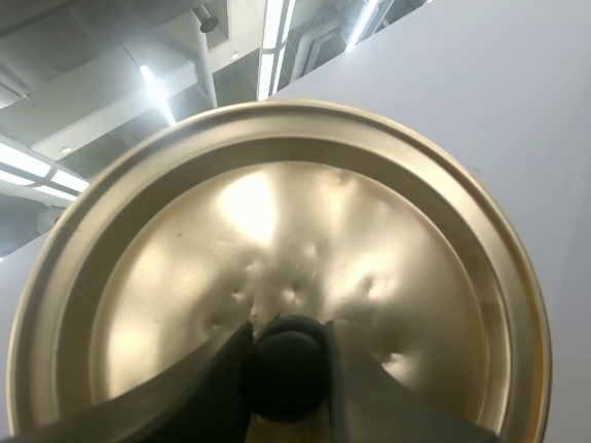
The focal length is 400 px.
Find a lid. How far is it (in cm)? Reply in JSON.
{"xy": [259, 211], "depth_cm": 15.4}
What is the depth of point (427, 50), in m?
0.495
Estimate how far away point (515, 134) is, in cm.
52.3
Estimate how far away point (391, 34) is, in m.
0.483
